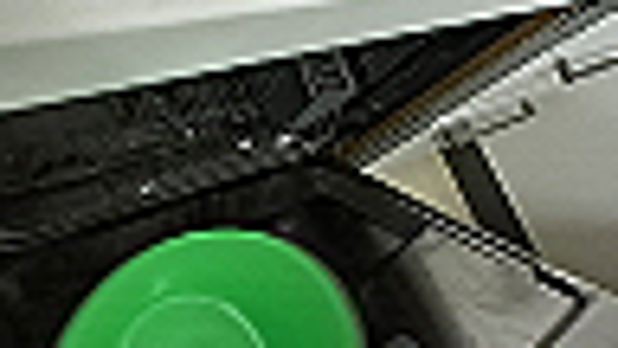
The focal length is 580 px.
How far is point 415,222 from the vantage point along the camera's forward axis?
30.59 inches

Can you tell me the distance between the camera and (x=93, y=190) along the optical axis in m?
0.794

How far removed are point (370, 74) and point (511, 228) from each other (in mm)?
655

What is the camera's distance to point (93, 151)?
2.659ft

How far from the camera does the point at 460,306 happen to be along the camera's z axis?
63.6cm

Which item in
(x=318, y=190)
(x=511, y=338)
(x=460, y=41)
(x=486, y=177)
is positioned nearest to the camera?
(x=511, y=338)

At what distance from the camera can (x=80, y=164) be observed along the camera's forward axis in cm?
80.3

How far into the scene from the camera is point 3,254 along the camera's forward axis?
679mm

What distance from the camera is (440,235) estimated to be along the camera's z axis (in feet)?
2.421

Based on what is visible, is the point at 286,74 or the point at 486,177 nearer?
the point at 286,74

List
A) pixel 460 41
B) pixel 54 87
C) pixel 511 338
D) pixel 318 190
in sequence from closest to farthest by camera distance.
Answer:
pixel 54 87 → pixel 511 338 → pixel 460 41 → pixel 318 190

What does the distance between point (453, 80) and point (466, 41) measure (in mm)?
66

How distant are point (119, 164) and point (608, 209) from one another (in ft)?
2.923

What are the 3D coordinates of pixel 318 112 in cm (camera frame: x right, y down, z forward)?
(1.4, -8.9, 84.0)

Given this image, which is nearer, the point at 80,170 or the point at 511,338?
the point at 511,338

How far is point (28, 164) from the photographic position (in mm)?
775

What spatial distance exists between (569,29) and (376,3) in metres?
0.507

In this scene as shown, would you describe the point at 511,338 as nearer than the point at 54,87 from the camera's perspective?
No

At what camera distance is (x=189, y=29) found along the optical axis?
0.511 ft

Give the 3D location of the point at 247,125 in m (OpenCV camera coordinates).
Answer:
(-0.097, -0.078, 0.928)

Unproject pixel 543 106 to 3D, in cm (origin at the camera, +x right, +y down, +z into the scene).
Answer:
(46.7, -13.5, 114.9)

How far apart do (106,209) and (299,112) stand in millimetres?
293

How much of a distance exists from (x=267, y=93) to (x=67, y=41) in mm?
752
